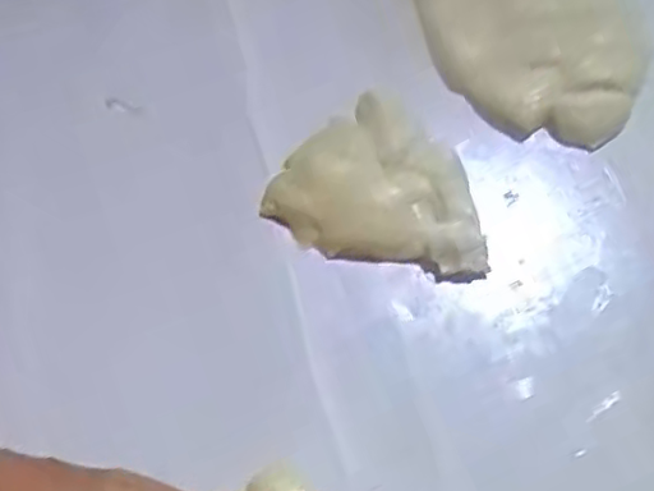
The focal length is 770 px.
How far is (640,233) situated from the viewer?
421 millimetres

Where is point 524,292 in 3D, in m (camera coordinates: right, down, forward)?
(0.105, 0.025, 0.406)

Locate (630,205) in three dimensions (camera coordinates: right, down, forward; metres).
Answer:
(0.171, -0.023, 0.427)

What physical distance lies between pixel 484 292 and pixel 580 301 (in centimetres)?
5.2

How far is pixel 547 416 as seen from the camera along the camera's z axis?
391 millimetres

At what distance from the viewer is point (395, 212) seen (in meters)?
0.41

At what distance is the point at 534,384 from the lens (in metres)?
0.40

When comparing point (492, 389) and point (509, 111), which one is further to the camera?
point (509, 111)

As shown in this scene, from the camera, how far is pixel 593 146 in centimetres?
43.6

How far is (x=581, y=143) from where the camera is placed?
436mm

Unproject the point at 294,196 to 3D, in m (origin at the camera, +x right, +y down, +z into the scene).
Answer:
(-0.017, -0.026, 0.417)

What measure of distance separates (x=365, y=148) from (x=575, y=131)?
12.2 cm

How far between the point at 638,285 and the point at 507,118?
118 mm

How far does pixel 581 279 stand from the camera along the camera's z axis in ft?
1.35

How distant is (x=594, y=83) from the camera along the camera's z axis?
432 mm

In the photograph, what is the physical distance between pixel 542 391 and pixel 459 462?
0.185 ft

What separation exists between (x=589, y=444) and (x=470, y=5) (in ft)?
0.86

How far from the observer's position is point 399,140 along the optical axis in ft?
1.38

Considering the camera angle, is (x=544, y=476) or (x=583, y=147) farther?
(x=583, y=147)

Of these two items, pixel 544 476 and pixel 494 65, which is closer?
pixel 544 476

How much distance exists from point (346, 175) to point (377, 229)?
3.4cm
